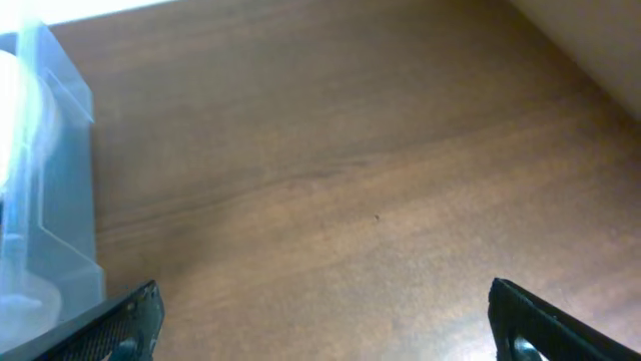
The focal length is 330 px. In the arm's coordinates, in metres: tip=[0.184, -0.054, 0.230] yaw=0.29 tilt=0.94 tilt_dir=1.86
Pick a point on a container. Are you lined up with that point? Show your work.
Container: pixel (52, 277)
Spot straight below the gripper: (316, 342)
Error right in the image ≈ -0.208 m
Error up in the image ≈ 0.039 m
Image right, in the arm's axes = (cos(yaw), sin(yaw)) = (cos(0.29), sin(0.29)) = (0.958, 0.286)
Image up, in the arm's axes = (-sin(yaw), cos(yaw)) = (-0.286, 0.958)
Move = error right * image right + error up * image up = -0.208 * (0.958, 0.286) + 0.039 * (-0.286, 0.958) = (-0.210, -0.022) m
Goal = tip + move = (0.184, -0.054) + (-0.210, -0.022) = (-0.026, -0.076) m
Distance to move = sqrt((-0.210)^2 + (-0.022)^2) = 0.211 m
Lined up (within 0.02 m)? 0.211 >= 0.02, so no
